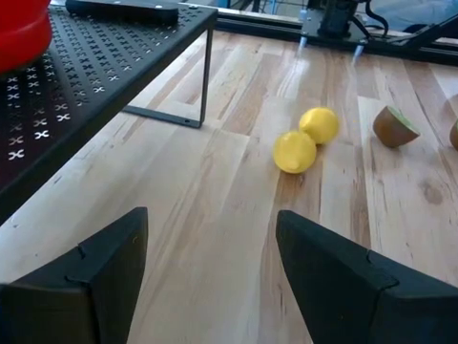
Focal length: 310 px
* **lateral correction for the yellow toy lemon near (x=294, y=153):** 0.098 m to the right
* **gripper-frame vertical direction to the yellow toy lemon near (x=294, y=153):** down
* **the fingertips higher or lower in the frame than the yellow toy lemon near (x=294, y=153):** lower
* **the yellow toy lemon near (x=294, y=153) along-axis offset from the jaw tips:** 0.205 m
